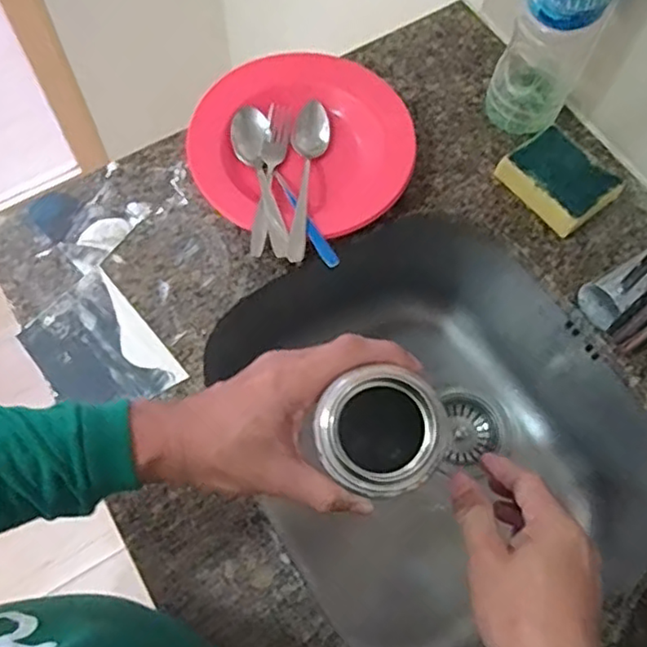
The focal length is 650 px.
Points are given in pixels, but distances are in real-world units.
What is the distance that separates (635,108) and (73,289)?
1.830ft

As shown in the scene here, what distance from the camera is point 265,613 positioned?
1.608ft

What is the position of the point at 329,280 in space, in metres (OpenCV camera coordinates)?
(0.006, -0.053, 0.806)

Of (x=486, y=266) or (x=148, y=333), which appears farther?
(x=486, y=266)

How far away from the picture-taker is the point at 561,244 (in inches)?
25.04

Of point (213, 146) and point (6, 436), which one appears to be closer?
point (6, 436)

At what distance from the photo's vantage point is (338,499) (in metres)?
0.390

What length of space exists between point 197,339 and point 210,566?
19.8cm

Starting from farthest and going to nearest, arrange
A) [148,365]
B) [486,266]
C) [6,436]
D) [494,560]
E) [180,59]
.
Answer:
[180,59]
[486,266]
[148,365]
[494,560]
[6,436]

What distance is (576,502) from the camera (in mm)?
735

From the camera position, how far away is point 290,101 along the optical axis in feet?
2.184

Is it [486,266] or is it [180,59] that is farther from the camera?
[180,59]

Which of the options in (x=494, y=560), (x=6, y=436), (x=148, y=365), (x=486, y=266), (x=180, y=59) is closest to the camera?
(x=6, y=436)

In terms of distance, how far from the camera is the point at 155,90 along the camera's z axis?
1.663 meters

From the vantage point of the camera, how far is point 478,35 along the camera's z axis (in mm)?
739

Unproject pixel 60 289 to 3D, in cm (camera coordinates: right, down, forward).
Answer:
(-24.9, -3.2, 60.0)

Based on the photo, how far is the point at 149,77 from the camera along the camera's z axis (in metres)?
1.631

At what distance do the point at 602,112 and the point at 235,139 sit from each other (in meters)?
0.373

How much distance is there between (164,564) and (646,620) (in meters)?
0.377

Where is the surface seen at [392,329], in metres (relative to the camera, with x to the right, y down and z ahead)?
(0.086, 0.008, 0.826)

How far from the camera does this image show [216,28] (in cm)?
162.7

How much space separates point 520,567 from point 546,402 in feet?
1.396

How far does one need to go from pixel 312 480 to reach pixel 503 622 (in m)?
0.133
